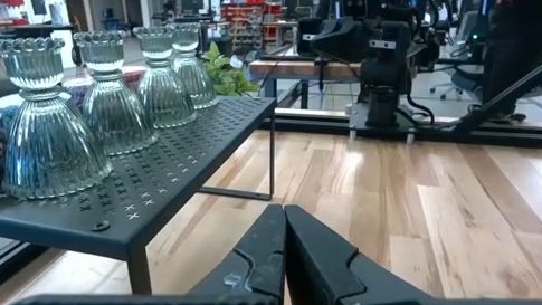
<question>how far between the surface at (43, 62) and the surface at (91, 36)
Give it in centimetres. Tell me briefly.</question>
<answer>It's about 6.4 cm.</answer>
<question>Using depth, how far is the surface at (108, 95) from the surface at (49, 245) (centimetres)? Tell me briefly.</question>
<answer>Estimated: 14.1 cm.</answer>
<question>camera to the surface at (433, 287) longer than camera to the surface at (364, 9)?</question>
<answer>no</answer>
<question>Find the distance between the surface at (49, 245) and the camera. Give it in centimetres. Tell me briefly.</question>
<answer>18.6 cm from the camera.</answer>
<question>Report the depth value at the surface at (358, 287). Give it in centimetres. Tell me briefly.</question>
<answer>The depth is 6.0 cm.</answer>
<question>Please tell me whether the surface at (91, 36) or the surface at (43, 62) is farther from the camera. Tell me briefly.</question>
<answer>Looks like the surface at (91, 36).</answer>
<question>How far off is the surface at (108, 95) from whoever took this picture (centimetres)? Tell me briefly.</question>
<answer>The surface at (108, 95) sits about 28.9 cm away.</answer>
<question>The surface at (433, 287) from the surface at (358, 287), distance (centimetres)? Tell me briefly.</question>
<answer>It's about 32.7 cm.</answer>
